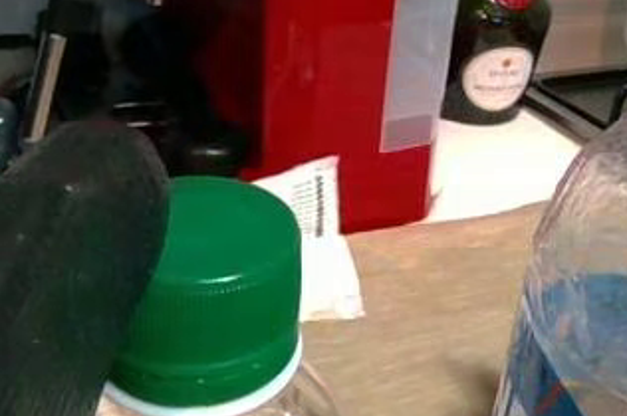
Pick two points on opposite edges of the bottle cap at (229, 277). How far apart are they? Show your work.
Actual size ≈ 3.1 cm
Opposite edges: (189, 405), (258, 190)
Size in the image = sqrt((258 - 189)^2 + (405 - 190)^2) = 226 px
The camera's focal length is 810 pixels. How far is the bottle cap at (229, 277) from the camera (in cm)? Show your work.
Depth = focal length * actual size / size in the image = 810 * 3.1 / 226 = 11.1 cm
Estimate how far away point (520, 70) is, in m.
0.599
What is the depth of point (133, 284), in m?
0.086
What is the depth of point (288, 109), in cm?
41.5
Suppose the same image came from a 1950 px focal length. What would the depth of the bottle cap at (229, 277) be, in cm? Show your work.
Depth = focal length * actual size / size in the image = 1950 * 3.1 / 226 = 26.7 cm
